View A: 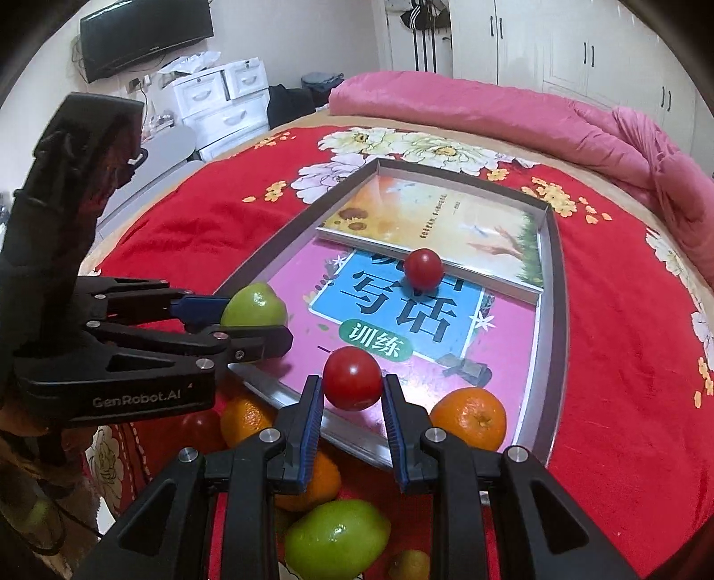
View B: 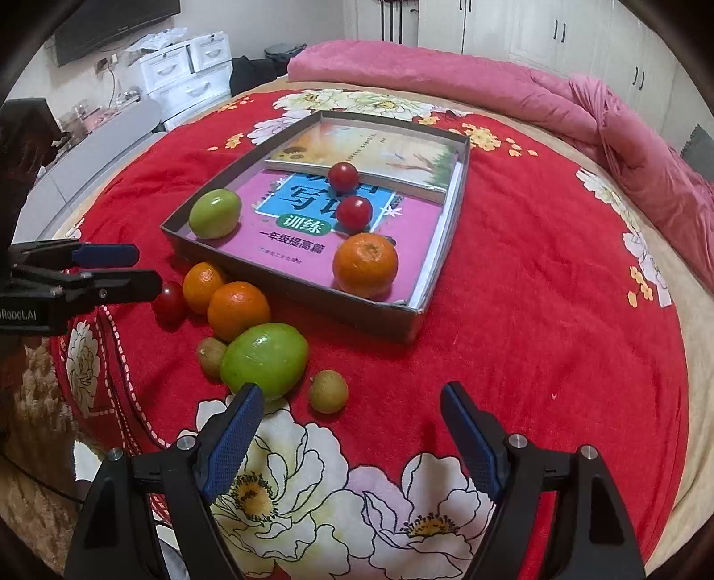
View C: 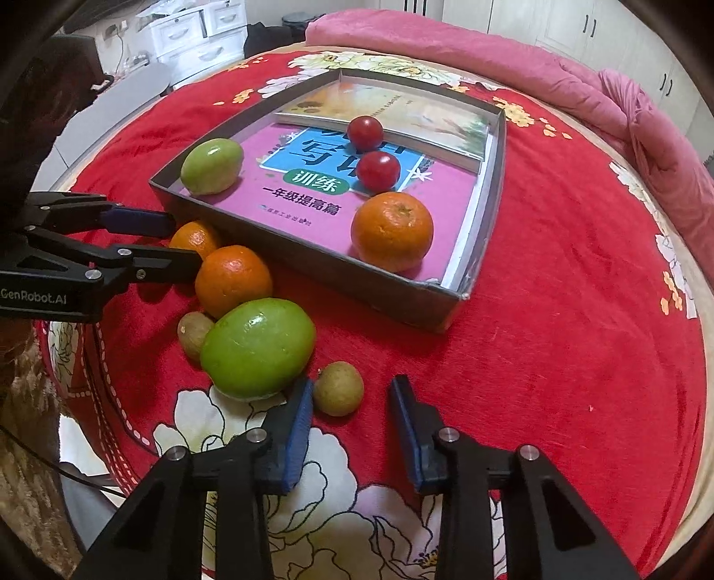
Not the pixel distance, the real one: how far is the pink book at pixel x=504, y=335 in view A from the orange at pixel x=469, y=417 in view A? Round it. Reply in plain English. Close to 9 cm.
